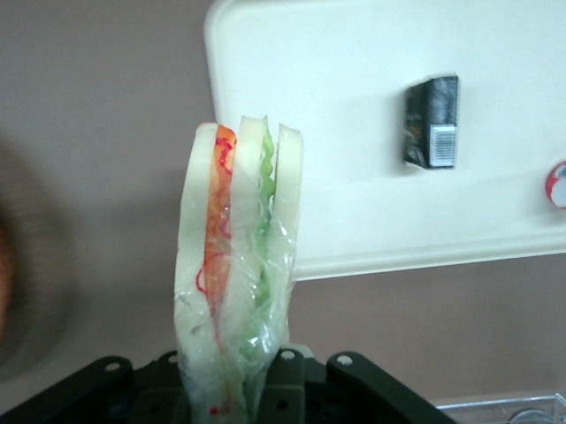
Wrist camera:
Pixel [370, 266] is 0.0 cm above the table.
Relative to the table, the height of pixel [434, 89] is 6.6 cm.
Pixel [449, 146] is 6.5 cm above the table.
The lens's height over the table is 33.7 cm.
